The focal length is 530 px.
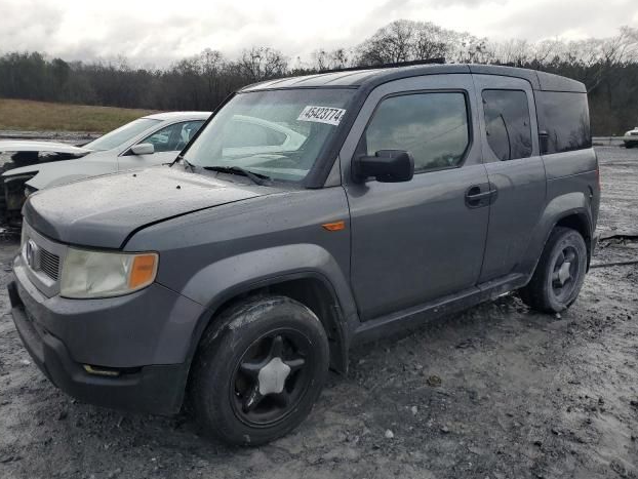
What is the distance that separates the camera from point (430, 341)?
4.07 metres

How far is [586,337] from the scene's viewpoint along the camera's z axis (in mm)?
4187

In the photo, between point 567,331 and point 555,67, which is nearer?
point 567,331

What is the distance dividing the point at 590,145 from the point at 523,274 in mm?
1451

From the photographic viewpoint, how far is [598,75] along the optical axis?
161ft

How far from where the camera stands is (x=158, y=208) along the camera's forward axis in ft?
8.35

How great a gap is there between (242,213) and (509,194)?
6.85 ft

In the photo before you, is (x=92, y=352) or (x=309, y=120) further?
(x=309, y=120)

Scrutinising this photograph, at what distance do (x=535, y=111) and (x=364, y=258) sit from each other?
2.12 m

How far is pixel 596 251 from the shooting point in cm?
664

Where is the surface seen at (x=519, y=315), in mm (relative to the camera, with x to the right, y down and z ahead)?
(1736, 657, 4611)

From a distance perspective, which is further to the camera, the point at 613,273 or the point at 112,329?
the point at 613,273

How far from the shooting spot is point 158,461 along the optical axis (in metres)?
2.67

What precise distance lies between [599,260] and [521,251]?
2844mm

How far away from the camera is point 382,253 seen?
3074 mm

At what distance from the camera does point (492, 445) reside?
2.82 m

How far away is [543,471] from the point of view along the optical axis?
8.64 ft

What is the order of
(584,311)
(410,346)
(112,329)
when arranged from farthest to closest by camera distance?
1. (584,311)
2. (410,346)
3. (112,329)

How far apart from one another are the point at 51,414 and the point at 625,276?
5.48m

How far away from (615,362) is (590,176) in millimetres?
1602

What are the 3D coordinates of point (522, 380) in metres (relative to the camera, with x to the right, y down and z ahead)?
(1.35, 0.93, 3.52)

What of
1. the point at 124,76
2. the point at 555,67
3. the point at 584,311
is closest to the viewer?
the point at 584,311

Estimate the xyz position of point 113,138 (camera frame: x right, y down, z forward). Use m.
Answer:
(-2.74, -1.34, 7.07)
